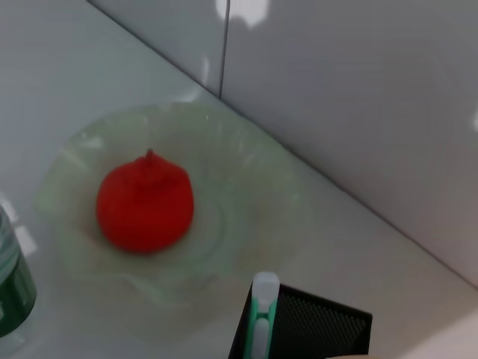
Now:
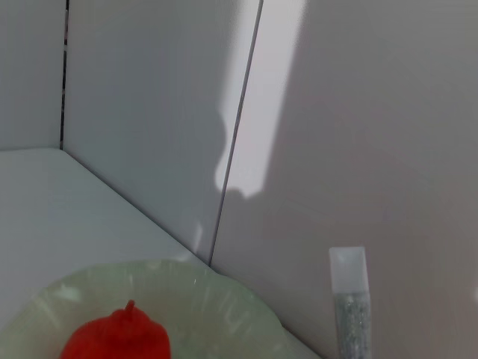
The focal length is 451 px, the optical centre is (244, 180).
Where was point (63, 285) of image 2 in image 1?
[85, 136]
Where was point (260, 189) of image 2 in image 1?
[263, 17]
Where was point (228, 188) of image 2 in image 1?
[232, 16]
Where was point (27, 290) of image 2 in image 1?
[53, 138]
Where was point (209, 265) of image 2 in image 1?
[219, 97]
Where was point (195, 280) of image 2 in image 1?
[207, 120]
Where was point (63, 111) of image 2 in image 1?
out of view
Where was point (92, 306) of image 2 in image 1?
[115, 151]
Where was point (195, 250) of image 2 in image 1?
[204, 84]
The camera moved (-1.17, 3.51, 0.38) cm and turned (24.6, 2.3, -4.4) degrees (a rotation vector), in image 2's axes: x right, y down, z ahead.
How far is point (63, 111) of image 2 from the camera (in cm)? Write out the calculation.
Same point in image 1: out of view, so can't triangulate
Estimated depth ~ 77.1 cm
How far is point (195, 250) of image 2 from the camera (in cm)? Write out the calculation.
Same point in image 1: (204, 84)
Lens distortion: small
With the camera's turn undone = (204, 84) rotated by (-24.6, -2.3, 4.4) degrees = (185, 277)
Shift in y = 277 - 250 = 27 px
Pixels from centre = 277 - 180 = 97 px
Depth = (focal length * move down - pixels from centre * move ahead) / shift = (451 * 3.51 - 97 * 0.38) / 27 = (1583.01 - 36.86) / 27 = 1546.15 / 27 = 57.3 cm
